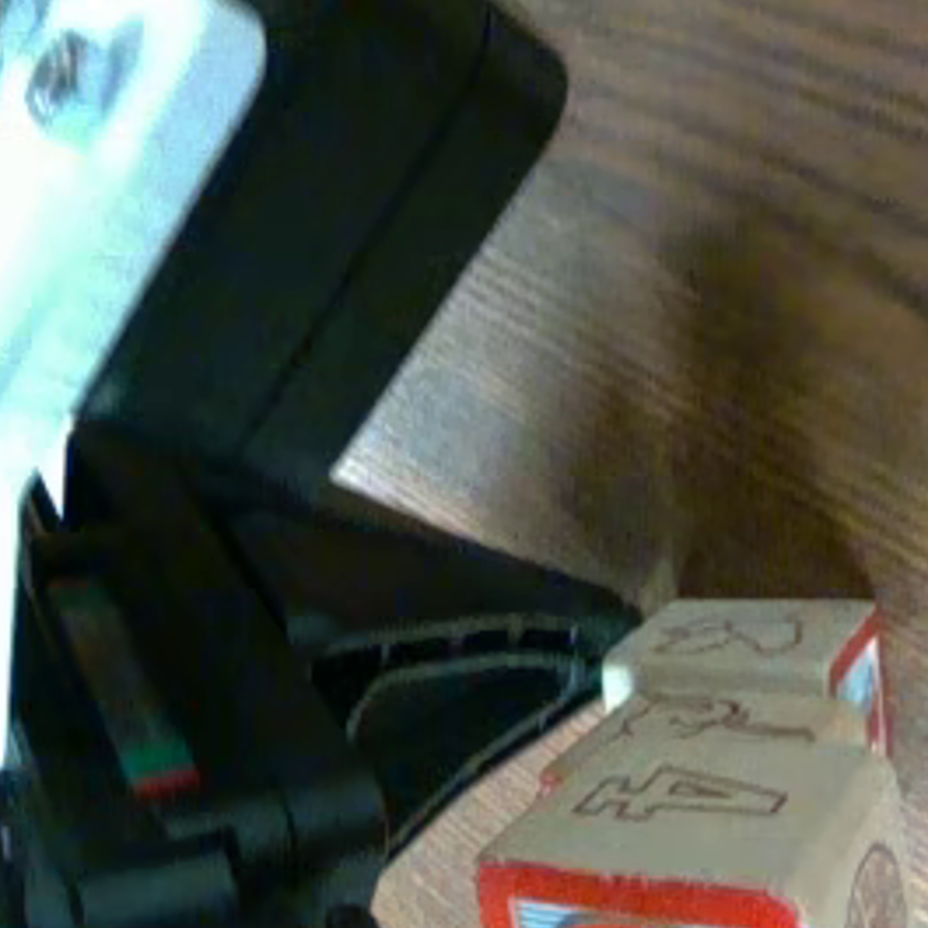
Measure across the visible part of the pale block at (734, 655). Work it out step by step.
Actual size ≈ 3.6 cm
Endpoints: (629, 638), (885, 680)
Size in the image = √((885 − 629)² + (680 − 638)²) = 259 px
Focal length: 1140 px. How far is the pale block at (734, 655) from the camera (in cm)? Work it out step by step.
Depth = focal length × actual size / size in the image = 1140 × 3.6 / 259 = 15.8 cm
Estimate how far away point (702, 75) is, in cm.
16.3
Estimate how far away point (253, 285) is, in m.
0.09
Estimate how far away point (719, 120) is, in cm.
16.3
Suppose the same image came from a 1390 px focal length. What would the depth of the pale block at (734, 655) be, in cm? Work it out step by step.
Depth = focal length × actual size / size in the image = 1390 × 3.6 / 259 = 19.3 cm
